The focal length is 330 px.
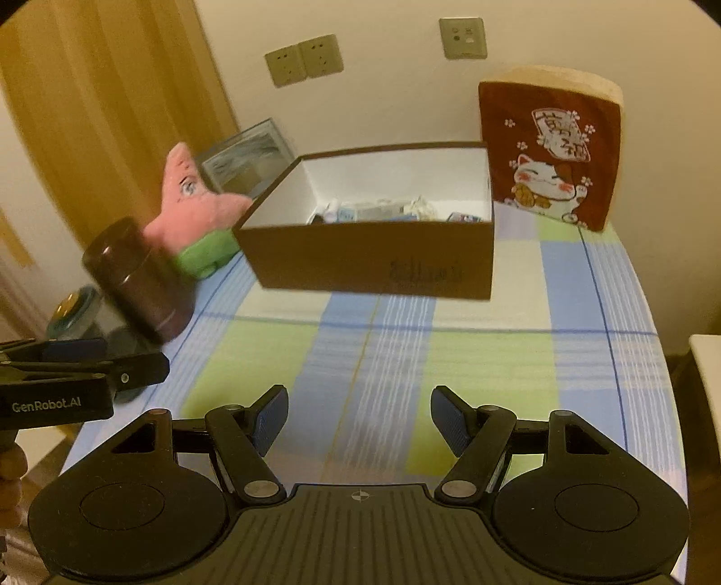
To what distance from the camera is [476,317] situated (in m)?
0.392

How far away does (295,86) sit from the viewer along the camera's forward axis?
2.044ft

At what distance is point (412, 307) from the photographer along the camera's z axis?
42.6 cm

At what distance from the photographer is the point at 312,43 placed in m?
0.535

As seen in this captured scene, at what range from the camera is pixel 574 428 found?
7.3 centimetres

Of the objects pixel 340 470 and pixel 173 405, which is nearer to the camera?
pixel 340 470

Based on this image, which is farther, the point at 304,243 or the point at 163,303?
the point at 163,303

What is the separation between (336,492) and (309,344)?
1.220 feet

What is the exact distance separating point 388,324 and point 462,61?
539mm

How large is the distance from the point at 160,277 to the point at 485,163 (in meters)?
0.548

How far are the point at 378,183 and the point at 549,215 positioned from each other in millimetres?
308

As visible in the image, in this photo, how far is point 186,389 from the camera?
1.346 ft

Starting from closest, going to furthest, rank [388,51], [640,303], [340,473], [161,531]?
[161,531] < [340,473] < [640,303] < [388,51]

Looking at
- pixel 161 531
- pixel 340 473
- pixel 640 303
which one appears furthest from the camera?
pixel 640 303

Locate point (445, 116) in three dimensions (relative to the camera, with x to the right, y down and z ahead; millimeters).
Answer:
(179, -407, 605)

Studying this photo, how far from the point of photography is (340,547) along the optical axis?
0.142 ft

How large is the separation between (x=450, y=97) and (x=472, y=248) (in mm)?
433

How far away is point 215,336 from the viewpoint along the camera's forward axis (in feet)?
1.548

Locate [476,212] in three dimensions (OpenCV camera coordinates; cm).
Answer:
(19.8, -16.8, 53.2)

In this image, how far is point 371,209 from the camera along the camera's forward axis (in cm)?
51.4

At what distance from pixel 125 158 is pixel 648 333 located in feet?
2.755

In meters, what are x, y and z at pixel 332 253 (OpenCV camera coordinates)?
(-0.034, -0.072, 0.415)

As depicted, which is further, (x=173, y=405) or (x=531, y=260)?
(x=531, y=260)
